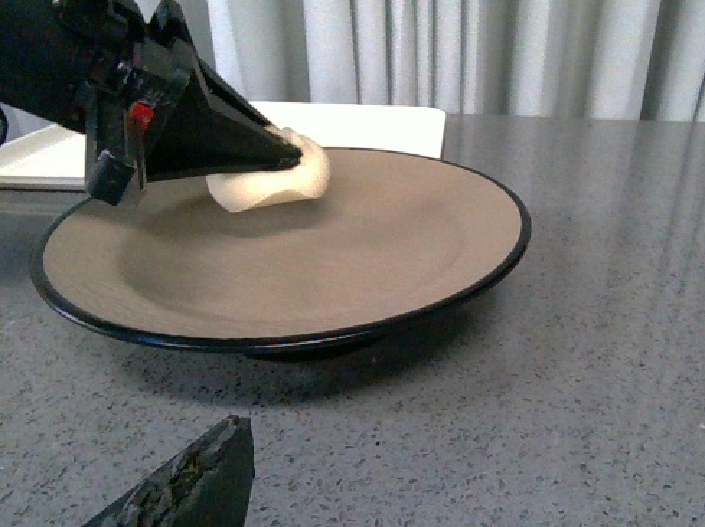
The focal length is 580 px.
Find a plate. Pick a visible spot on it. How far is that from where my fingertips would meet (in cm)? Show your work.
Where the fingertips would meet: at (472, 433), depth ≈ 10.0 cm
Plate: at (408, 233), depth ≈ 31.5 cm
Ahead = object depth − fingertip depth = 31.5 − 10.0 = 21.5 cm
Right of the fingertips ≈ -1.8 cm
Down from the fingertips ≈ -6.2 cm
Distance = √(ahead² + right² + down²) = √(21.5² + (-1.8)² + (-6.2)²) = 22.4 cm
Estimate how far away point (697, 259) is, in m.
0.354
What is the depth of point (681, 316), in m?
0.296
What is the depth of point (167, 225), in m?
0.295
